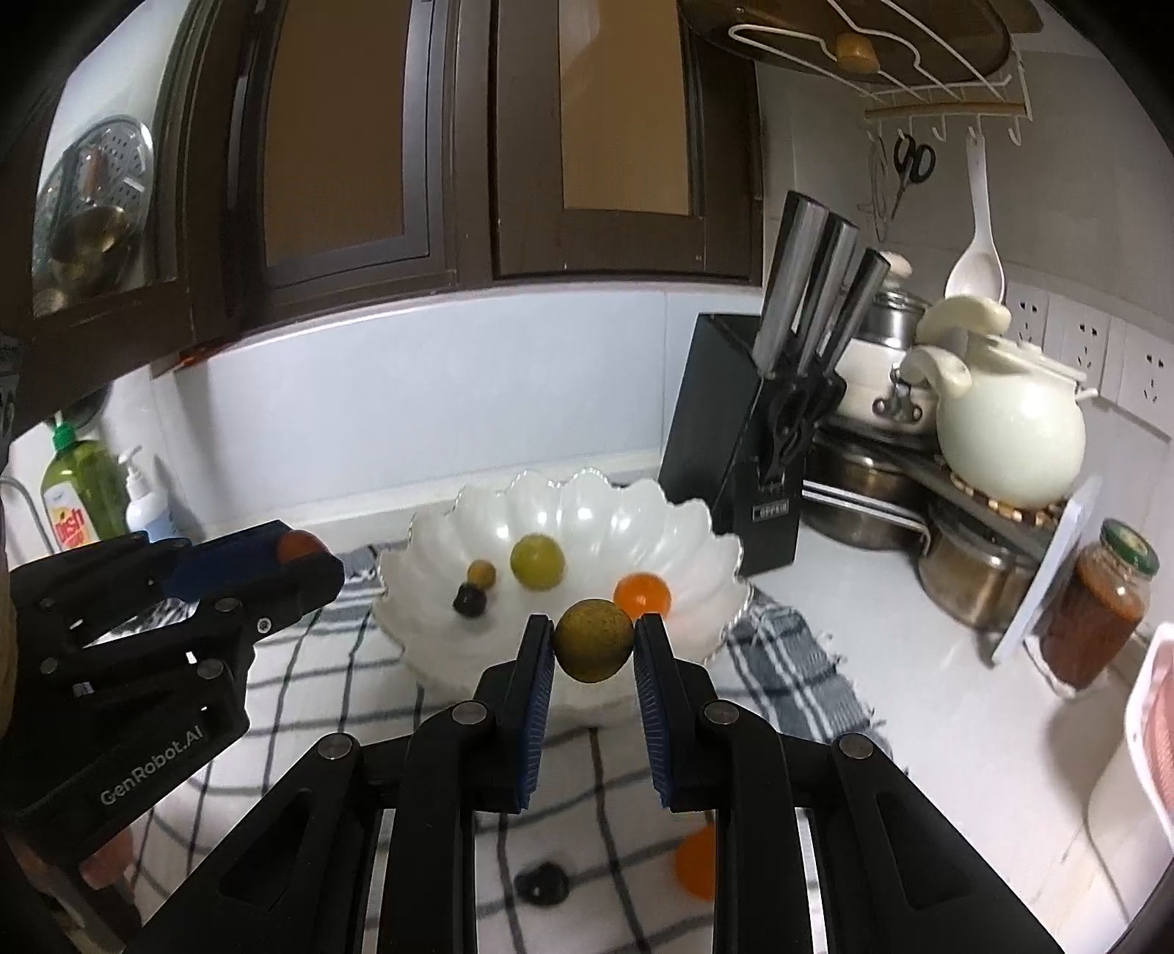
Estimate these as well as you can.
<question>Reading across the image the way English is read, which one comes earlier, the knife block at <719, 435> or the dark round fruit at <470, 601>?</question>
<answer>the dark round fruit</answer>
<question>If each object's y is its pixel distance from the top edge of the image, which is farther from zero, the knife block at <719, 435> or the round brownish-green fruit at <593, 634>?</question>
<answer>the round brownish-green fruit</answer>
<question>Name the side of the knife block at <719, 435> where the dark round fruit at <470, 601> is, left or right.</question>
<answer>left</answer>
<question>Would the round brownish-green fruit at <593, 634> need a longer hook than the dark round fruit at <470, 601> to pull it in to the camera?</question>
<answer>no</answer>
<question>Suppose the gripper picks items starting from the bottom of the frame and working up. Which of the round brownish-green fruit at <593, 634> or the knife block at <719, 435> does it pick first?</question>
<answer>the round brownish-green fruit</answer>
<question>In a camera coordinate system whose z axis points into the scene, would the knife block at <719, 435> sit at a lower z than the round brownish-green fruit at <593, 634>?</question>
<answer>no</answer>
